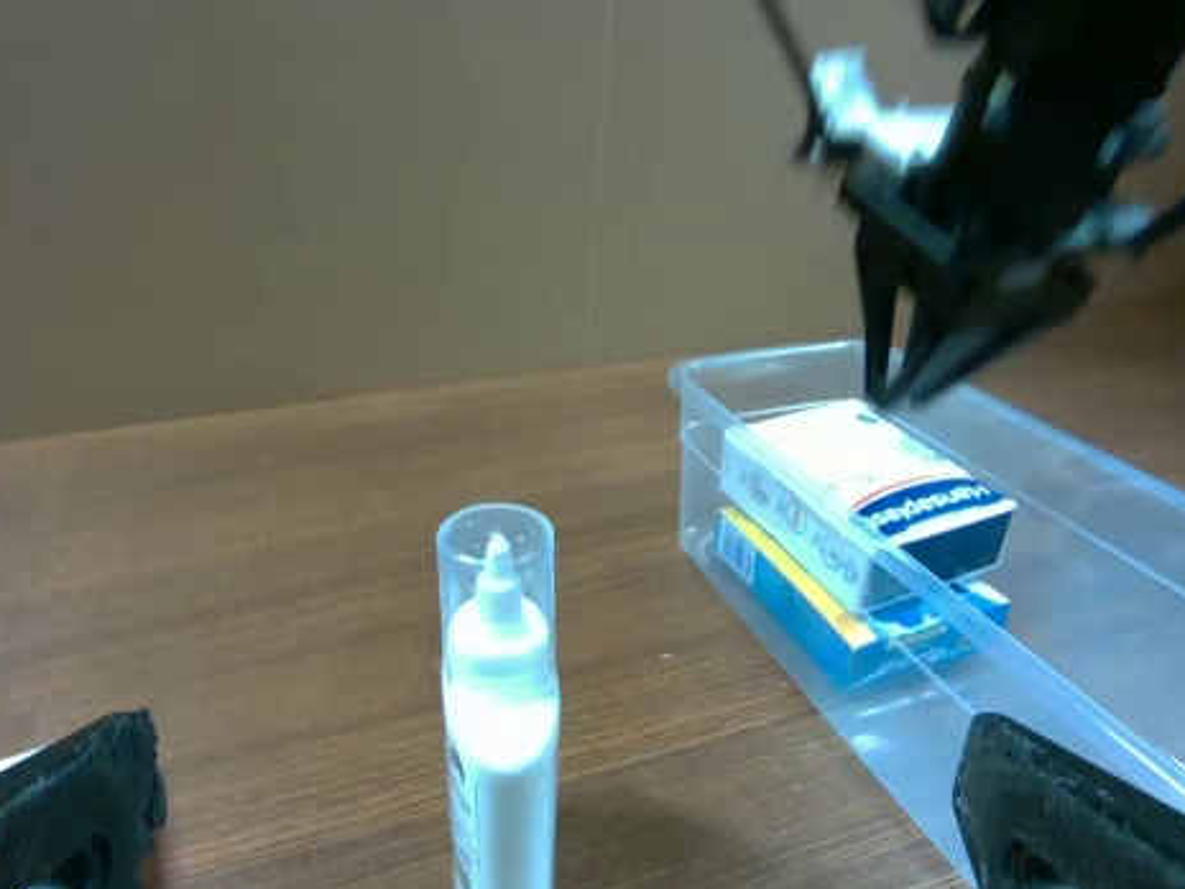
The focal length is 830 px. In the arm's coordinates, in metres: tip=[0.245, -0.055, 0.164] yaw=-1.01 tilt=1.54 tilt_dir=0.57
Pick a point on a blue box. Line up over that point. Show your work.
Blue box: pixel (844, 614)
Going straight down, the gripper lands: below the picture
Offset right in the picture ≈ 0.109 m
Offset up in the picture ≈ 0.187 m
Picture right, in the arm's axes = (cos(yaw), sin(yaw)) = (cos(-1.01), sin(-1.01)) = (0.532, -0.847)
Picture up, in the arm's axes = (-sin(yaw), cos(yaw)) = (0.847, 0.532)
Move = offset right × picture right + offset up × picture up = 0.109 × (0.532, -0.847) + 0.187 × (0.847, 0.532) = (0.216, 0.007) m
Target = tip + move = (0.245, -0.055) + (0.216, 0.007) = (0.461, -0.048) m
Length of the move = √(0.216² + 0.007²) = 0.216 m
Lined up before moving (within 0.02 m)? 0.216 ≥ 0.02, so no
